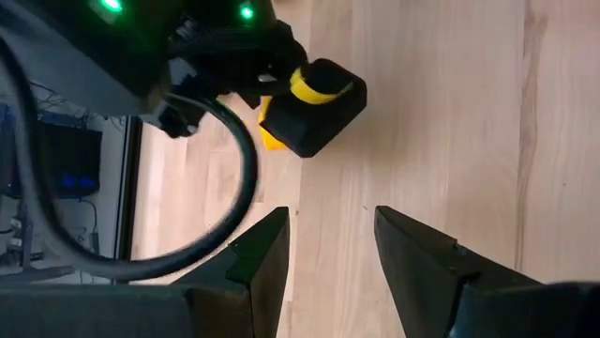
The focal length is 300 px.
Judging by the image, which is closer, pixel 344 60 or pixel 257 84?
pixel 257 84

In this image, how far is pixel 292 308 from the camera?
12.29 inches

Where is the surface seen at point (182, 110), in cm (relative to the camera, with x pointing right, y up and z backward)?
(-7.3, 3.8, -18.5)

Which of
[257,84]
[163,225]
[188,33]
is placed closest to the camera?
[188,33]

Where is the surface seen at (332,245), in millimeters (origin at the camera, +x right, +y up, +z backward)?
(29, -71, -294)

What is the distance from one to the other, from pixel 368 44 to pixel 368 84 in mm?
39

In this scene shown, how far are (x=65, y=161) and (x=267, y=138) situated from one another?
2465 mm

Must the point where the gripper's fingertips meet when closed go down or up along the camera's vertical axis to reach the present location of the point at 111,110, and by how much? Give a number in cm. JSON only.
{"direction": "up", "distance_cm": 4.6}

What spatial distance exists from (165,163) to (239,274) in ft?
1.40

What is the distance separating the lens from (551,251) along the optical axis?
8.17 inches

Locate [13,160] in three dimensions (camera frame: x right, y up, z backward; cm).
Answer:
(-186.2, 7.9, -193.9)

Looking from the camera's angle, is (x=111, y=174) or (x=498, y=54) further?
(x=111, y=174)

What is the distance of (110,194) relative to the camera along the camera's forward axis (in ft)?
7.19

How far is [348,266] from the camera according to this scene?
285 millimetres

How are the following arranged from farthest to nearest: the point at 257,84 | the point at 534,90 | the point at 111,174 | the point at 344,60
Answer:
the point at 111,174 > the point at 344,60 > the point at 534,90 > the point at 257,84

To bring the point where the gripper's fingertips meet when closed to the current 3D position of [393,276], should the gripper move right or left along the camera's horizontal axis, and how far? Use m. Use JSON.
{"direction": "right", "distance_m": 0.017}

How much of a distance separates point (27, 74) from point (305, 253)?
250mm

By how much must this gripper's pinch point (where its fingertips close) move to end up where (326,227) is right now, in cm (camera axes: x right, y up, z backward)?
(1.4, -3.5, -18.9)

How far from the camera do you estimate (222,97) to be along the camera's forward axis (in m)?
0.39

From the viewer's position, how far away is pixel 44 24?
0.311ft

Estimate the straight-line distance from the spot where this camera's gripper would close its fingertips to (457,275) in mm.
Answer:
54

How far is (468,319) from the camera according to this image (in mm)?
56

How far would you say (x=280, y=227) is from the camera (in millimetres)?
87

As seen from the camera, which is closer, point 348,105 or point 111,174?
point 348,105

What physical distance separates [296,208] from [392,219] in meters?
0.23

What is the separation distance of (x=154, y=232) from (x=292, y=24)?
1.124ft

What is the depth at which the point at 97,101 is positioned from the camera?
0.13 meters
